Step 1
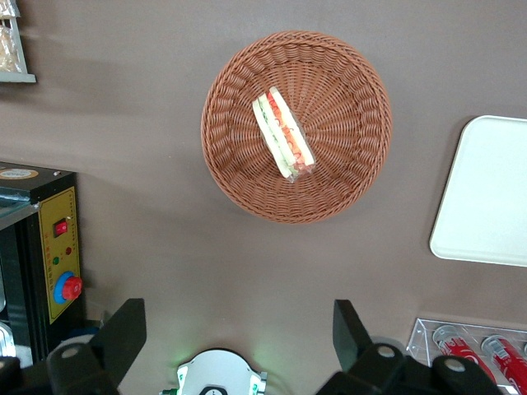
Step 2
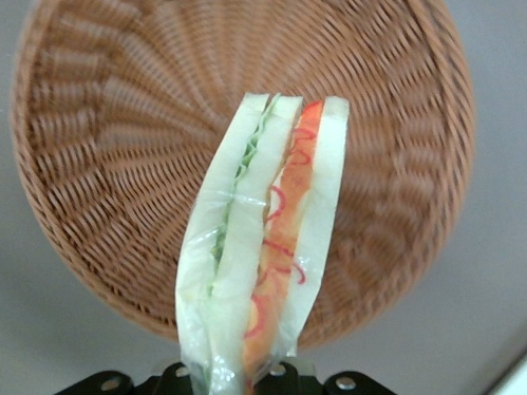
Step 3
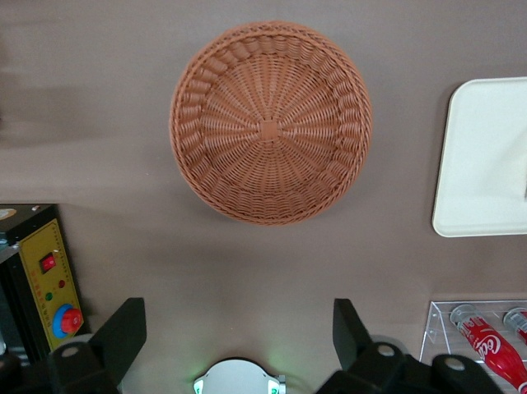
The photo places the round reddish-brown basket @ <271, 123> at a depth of 19.7 inches.
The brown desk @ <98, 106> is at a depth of 19.9 inches.
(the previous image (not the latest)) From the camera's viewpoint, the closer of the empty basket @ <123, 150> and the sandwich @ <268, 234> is the sandwich.
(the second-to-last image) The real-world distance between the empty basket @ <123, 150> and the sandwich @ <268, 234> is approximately 8.3 inches.
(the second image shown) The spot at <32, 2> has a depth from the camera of 12.1 inches.
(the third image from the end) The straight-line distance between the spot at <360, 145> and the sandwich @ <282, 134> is 6.0 inches.
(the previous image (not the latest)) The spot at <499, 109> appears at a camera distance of 11.1 inches.
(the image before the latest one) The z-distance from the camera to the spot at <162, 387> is 4.3 inches.
